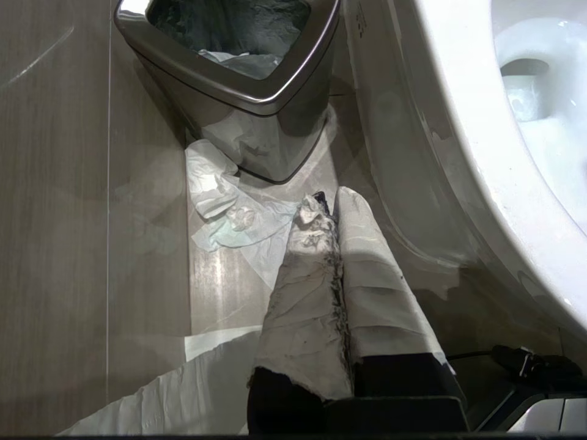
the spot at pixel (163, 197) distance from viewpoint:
61 cm
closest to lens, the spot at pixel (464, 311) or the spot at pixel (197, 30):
The spot at pixel (197, 30)
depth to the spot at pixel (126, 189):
49 cm
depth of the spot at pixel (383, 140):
69 cm
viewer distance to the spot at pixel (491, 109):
30 cm
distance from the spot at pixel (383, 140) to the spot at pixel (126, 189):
42 cm
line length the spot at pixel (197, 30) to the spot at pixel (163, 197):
24 cm
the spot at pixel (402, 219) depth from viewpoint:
70 cm
